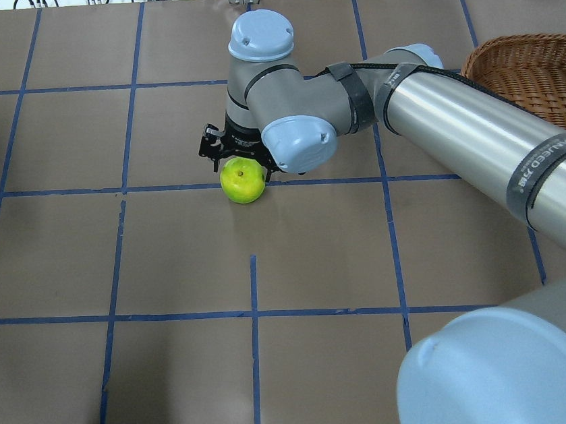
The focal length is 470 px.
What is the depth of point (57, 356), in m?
0.773
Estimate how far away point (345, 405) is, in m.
0.719
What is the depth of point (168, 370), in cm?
75.5
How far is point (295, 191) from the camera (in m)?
0.871
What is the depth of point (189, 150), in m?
0.919
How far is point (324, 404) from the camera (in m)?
0.721
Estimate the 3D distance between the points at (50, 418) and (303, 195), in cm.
55.5
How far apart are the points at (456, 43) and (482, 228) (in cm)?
41.3
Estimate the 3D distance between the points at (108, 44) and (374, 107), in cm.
71.7
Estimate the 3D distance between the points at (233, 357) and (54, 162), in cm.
51.1
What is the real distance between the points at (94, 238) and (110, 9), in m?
0.558
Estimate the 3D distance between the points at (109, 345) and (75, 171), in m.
0.341
